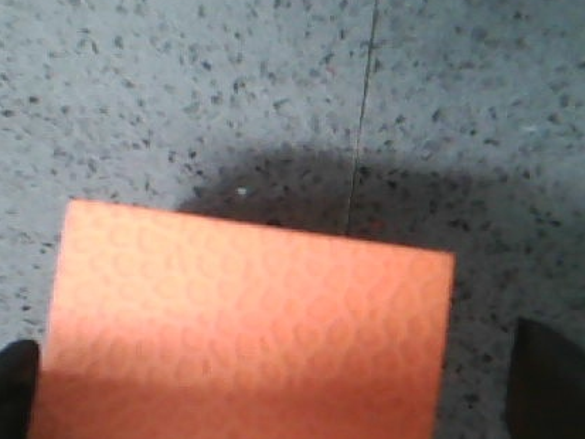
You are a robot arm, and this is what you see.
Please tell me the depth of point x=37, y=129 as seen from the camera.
174 millimetres
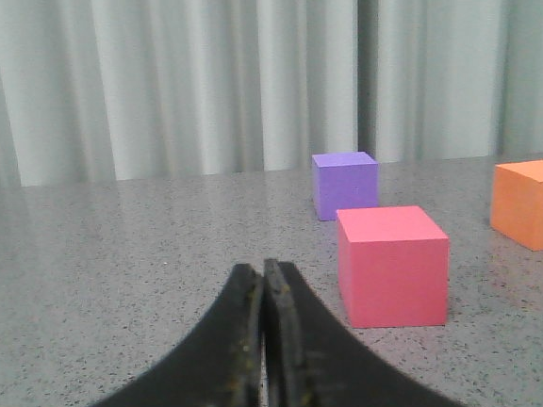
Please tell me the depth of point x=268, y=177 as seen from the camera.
673 millimetres
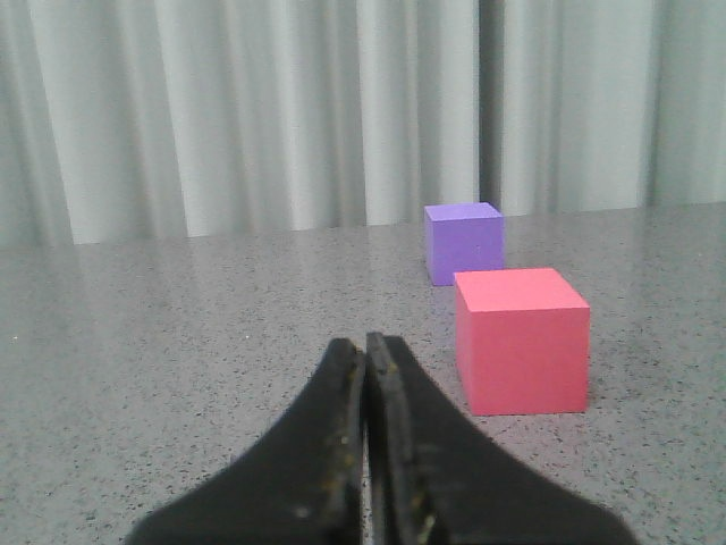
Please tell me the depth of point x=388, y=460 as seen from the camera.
85 millimetres
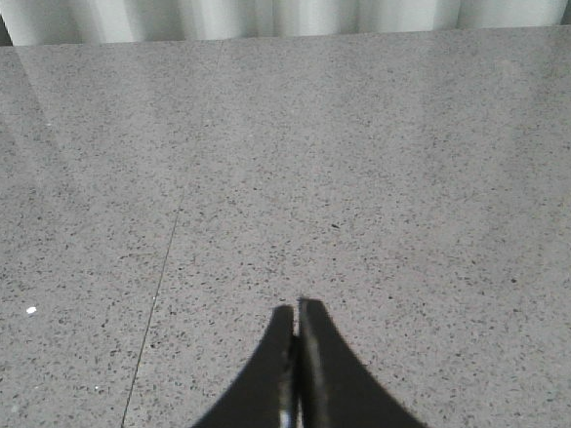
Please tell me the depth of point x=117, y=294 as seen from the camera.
325 millimetres
